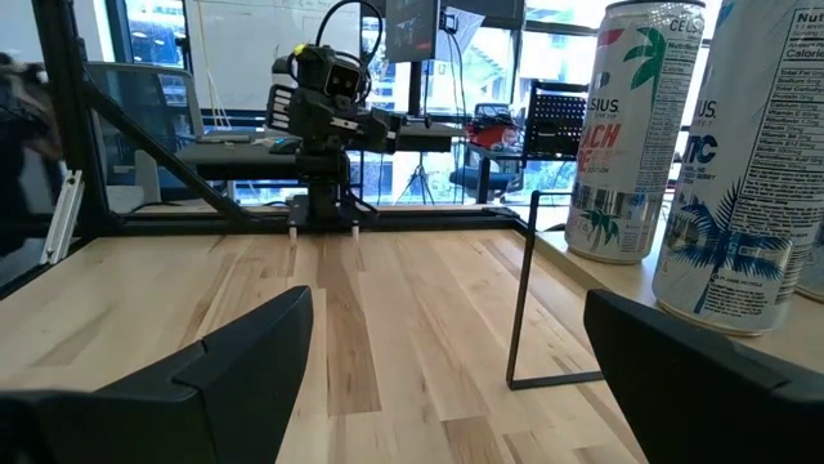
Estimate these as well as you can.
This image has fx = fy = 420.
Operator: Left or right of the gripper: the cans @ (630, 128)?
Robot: right
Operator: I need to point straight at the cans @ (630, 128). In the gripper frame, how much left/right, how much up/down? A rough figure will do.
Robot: 0.12 m right, then 0.03 m up
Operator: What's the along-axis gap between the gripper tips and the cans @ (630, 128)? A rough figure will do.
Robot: 0.16 m
